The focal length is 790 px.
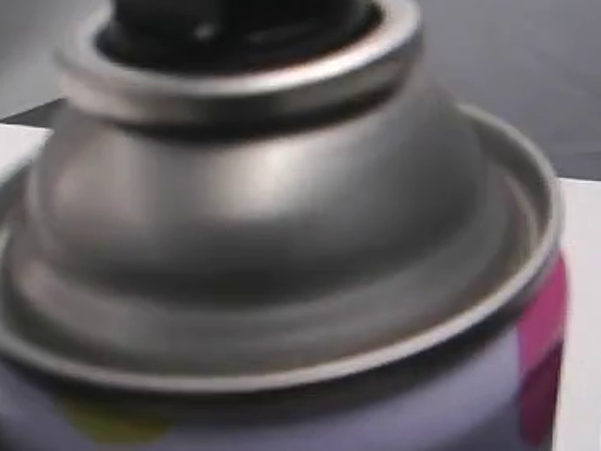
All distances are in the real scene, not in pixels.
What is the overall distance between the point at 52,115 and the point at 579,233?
0.58m

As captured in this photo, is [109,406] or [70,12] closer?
[109,406]

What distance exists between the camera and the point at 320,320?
0.06 meters

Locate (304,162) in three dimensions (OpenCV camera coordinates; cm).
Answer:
(0.0, -0.5, 6.4)

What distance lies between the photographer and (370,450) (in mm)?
61

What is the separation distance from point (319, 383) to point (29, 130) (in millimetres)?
405

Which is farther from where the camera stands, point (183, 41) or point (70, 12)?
point (70, 12)

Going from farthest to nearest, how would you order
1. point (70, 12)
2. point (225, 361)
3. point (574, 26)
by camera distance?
point (70, 12) → point (574, 26) → point (225, 361)

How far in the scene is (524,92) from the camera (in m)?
0.61

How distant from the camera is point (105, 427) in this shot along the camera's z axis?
0.198 feet

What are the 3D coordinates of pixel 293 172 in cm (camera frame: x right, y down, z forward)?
(-0.1, -0.4, 6.3)

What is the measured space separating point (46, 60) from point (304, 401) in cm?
72.5

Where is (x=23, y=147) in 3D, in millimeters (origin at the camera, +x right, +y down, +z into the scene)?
(-143, -40, 415)

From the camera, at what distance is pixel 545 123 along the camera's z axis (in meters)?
0.62

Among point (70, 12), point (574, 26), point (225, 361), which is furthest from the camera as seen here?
point (70, 12)

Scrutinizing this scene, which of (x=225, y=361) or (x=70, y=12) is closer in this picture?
(x=225, y=361)

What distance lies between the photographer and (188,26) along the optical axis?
0.221 feet

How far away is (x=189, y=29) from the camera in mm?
68

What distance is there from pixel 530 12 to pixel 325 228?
566mm

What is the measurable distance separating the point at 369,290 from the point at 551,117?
1.947 feet

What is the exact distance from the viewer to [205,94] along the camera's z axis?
0.06 metres

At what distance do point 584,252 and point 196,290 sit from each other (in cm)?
26.2

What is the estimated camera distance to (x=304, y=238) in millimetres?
62
